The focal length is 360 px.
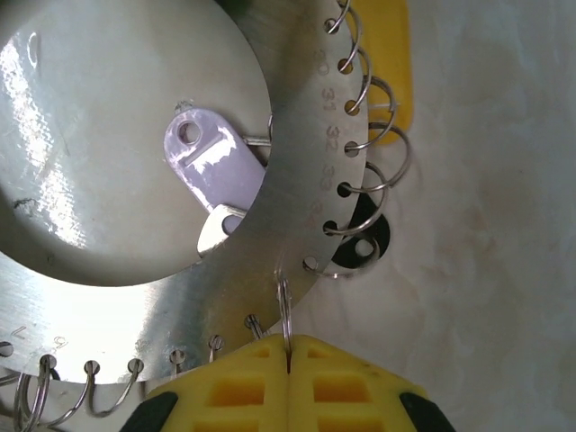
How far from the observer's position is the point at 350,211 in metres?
0.102

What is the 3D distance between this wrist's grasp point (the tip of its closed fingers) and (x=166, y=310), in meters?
0.037

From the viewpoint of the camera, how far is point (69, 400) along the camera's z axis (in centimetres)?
11.1

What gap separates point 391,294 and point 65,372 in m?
0.102

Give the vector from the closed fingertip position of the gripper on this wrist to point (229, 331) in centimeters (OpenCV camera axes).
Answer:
(-1.8, -0.3, 0.8)

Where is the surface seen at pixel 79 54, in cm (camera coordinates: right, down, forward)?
(-5.9, -4.7, 9.9)

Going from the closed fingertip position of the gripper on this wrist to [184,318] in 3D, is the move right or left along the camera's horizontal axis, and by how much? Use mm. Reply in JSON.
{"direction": "left", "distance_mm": 30}

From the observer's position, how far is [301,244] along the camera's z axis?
10.2 cm

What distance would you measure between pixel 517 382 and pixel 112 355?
14.3 cm

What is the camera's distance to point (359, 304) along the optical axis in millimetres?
120

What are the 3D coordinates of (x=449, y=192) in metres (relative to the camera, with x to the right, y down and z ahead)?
(0.055, -0.009, 0.120)

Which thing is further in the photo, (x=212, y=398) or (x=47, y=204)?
(x=47, y=204)

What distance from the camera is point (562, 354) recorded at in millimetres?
134

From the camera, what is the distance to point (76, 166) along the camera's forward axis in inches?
4.05

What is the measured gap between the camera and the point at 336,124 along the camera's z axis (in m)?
0.100

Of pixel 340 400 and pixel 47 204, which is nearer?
pixel 340 400

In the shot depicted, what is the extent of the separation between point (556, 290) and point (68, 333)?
0.540 ft

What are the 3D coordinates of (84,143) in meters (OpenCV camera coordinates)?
(-0.059, -0.022, 0.102)

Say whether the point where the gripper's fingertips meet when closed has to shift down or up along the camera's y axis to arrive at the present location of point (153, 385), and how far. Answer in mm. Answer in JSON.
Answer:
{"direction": "down", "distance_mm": 18}

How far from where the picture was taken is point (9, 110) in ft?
0.324

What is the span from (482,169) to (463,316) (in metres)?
0.052

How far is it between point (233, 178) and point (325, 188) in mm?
28

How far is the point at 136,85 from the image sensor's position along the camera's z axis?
4.03 inches

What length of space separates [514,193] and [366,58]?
0.071 m
